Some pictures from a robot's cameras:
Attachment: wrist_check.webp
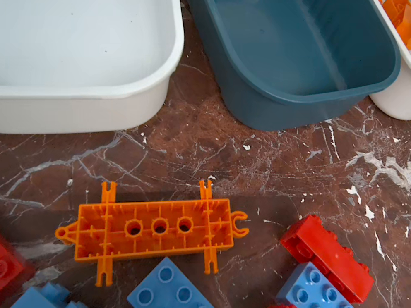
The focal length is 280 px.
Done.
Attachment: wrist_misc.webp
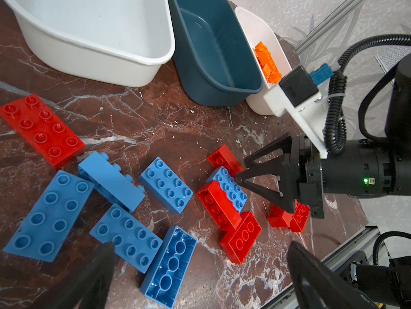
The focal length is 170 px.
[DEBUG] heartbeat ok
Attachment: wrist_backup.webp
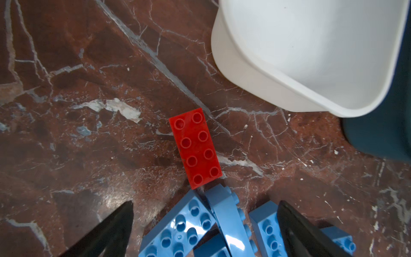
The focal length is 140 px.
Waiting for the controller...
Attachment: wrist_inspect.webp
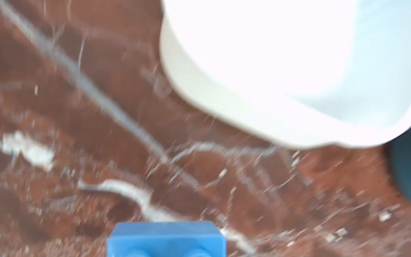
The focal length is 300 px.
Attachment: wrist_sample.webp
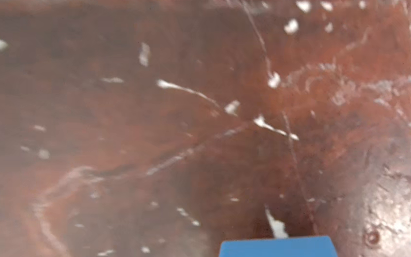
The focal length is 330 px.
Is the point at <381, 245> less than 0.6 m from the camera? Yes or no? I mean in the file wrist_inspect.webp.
Yes
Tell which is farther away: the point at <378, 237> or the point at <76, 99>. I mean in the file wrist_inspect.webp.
The point at <378, 237>
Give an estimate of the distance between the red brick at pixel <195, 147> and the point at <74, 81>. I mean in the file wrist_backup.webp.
About 0.120 m
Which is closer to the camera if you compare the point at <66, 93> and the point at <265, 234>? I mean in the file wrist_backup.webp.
The point at <66, 93>
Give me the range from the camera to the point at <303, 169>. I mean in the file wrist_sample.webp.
About 0.095 m
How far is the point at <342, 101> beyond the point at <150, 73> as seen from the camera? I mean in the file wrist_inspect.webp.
About 0.032 m
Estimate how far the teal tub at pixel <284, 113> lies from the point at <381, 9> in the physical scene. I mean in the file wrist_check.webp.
About 0.149 m
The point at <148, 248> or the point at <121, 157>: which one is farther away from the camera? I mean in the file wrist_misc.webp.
The point at <121, 157>
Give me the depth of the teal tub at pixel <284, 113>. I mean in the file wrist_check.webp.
About 0.211 m
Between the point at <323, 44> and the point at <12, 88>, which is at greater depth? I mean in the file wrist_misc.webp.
The point at <323, 44>
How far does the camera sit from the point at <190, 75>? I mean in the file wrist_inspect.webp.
About 0.179 m
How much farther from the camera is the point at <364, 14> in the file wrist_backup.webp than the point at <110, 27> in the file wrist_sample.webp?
0.055 m
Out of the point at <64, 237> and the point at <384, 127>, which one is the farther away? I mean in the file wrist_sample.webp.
The point at <64, 237>
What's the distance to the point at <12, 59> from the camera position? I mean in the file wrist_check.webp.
About 0.241 m
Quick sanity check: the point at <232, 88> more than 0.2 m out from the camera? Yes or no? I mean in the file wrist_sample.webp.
No
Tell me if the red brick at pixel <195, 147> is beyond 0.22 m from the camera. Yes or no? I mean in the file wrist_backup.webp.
No
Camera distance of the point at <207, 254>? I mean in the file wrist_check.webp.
About 0.182 m
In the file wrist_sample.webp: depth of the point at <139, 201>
About 0.110 m
